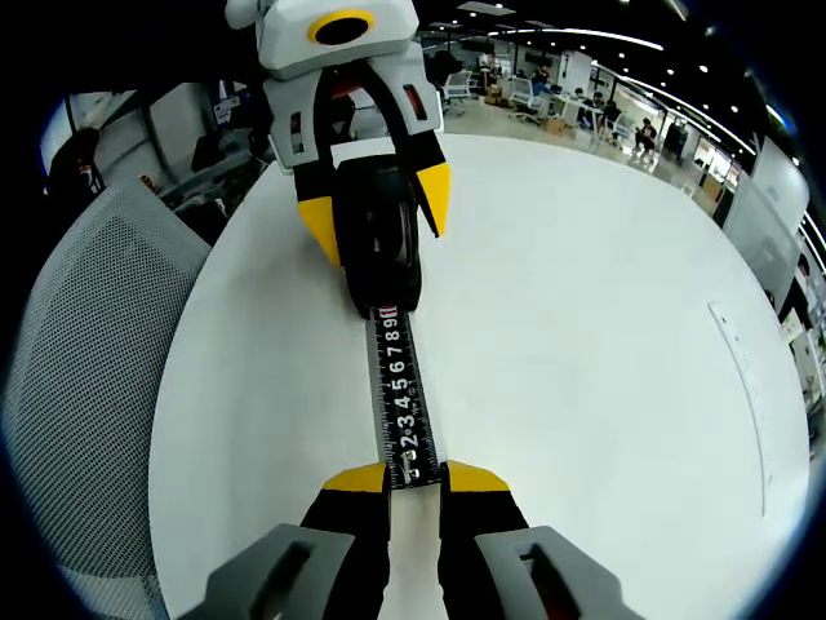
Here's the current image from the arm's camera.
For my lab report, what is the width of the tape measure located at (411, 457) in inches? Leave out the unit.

1.0

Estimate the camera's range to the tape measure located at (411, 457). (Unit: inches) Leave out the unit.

4.6

